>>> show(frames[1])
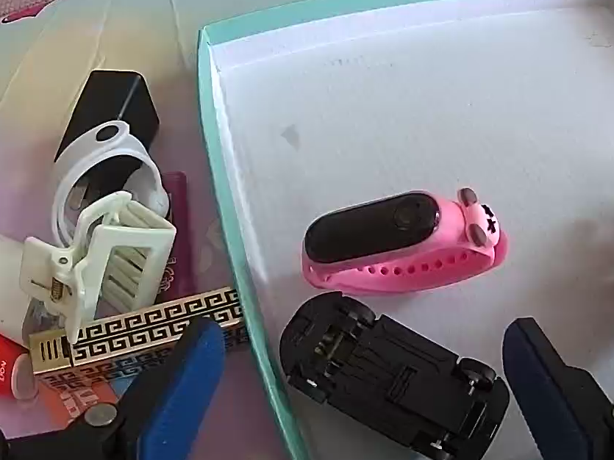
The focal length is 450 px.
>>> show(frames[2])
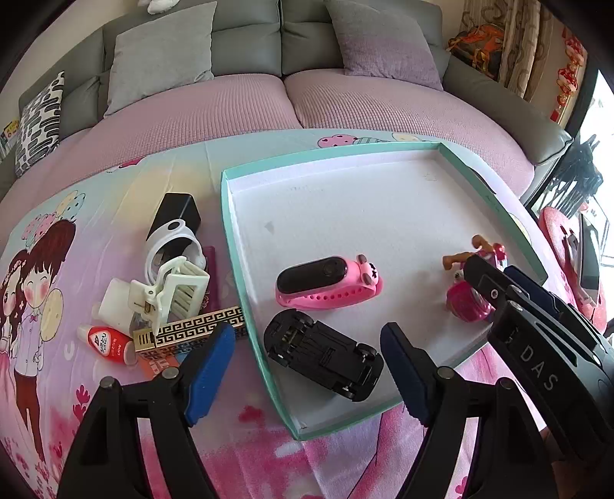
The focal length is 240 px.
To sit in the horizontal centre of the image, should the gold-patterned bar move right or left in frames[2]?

right

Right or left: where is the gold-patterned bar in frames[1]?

left

